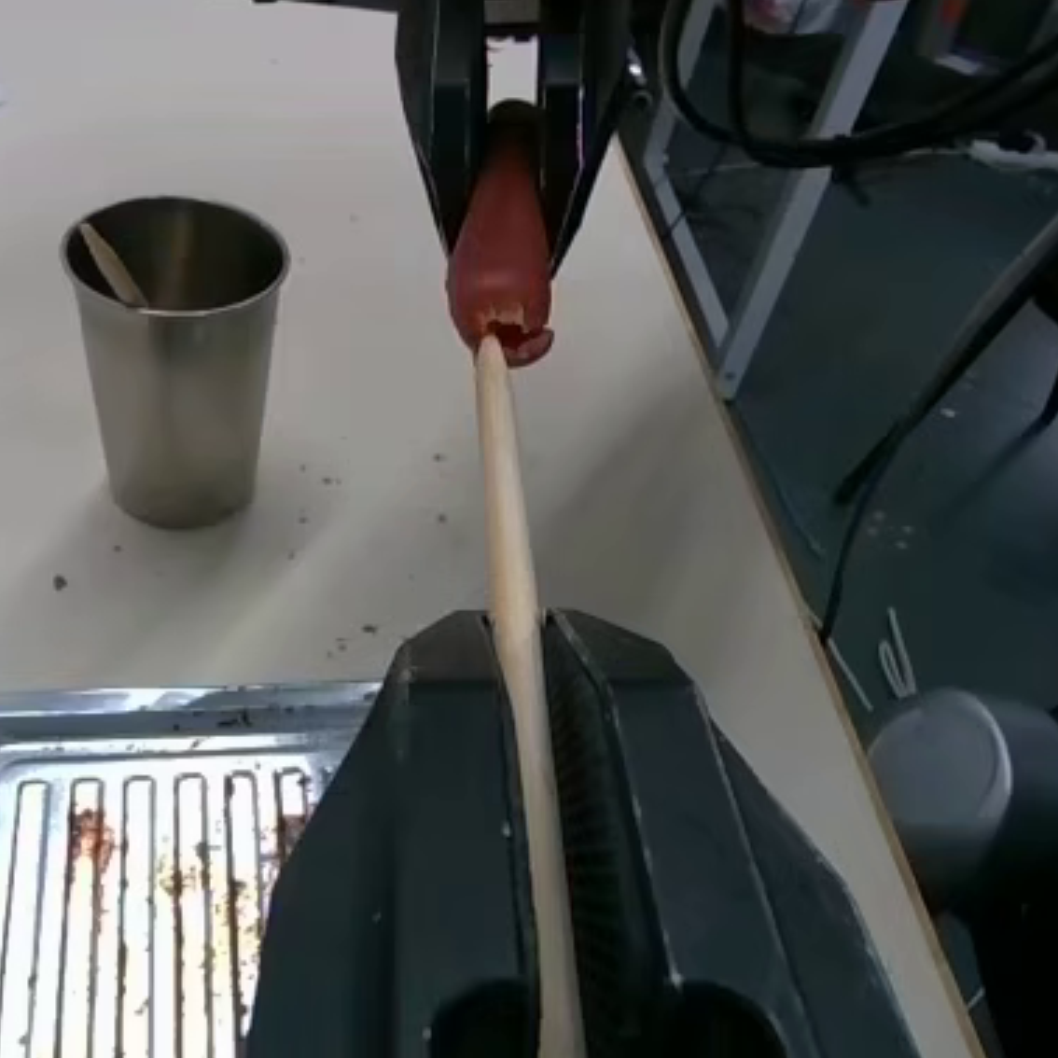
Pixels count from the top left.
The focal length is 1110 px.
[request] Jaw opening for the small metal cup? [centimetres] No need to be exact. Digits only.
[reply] 5
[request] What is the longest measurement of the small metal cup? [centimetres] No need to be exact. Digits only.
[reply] 9
